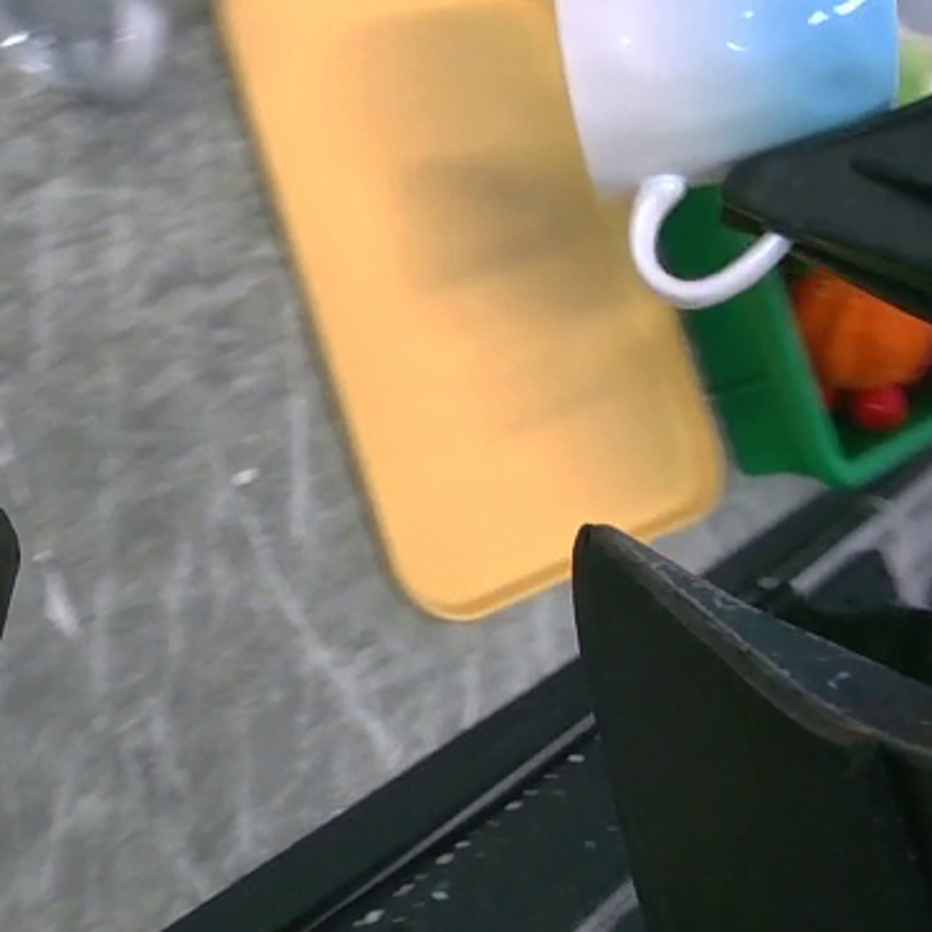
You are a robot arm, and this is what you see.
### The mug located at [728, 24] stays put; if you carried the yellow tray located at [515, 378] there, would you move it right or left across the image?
right

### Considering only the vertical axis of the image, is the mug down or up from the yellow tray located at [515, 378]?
up

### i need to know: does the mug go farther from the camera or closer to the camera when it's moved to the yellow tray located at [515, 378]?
farther

